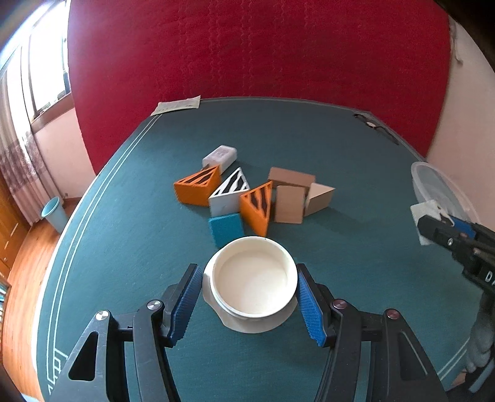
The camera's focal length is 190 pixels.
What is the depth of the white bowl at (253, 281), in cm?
10.8
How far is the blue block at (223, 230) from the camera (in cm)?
17.2
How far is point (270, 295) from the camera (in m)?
0.104
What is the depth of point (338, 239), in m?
0.185
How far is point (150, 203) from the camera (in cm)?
21.5
